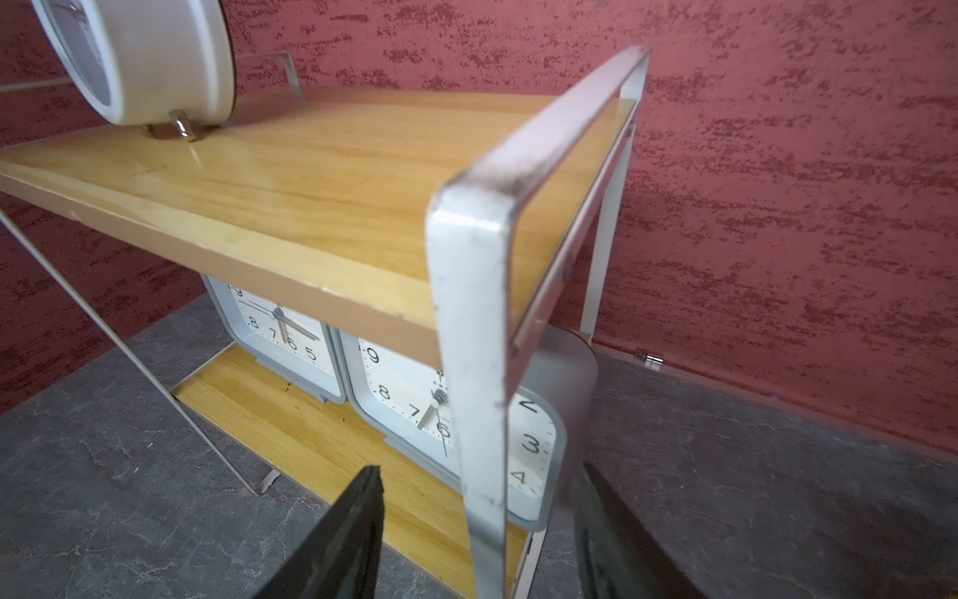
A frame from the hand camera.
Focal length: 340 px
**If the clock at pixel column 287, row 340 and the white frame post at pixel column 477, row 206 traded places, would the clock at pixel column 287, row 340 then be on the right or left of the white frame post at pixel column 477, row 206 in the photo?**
right

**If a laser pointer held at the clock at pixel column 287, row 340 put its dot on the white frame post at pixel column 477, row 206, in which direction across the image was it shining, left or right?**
right

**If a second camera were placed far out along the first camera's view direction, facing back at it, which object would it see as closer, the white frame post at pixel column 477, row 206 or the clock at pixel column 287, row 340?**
the clock

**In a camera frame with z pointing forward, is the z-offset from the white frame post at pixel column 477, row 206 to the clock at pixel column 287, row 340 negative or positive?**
positive

